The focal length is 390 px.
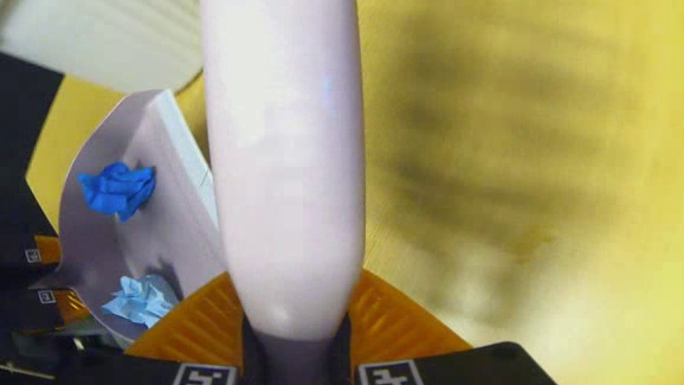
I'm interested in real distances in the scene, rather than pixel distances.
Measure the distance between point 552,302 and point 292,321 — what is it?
0.27m

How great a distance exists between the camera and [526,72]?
0.30 meters

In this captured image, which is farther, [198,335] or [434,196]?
[434,196]

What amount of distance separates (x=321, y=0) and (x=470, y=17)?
311 mm

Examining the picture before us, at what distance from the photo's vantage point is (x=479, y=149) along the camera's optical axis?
31.8 centimetres

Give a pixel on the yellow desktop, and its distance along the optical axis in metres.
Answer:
(593, 149), 0.273 metres

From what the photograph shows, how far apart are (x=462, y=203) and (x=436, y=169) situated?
0.04 meters

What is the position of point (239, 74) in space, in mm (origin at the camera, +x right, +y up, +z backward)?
(-24, 31, -83)

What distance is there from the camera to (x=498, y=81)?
1.023 feet

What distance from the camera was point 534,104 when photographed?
0.30 metres

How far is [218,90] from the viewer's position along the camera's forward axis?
0.09 m

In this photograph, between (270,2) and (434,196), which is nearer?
(270,2)

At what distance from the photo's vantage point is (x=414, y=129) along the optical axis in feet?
1.12

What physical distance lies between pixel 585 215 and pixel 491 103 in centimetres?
14.2

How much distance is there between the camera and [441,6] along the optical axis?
334 millimetres

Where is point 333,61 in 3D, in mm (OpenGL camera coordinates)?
(-2, 36, -86)

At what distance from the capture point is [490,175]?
0.31 m

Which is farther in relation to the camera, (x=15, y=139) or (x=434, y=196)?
(x=15, y=139)
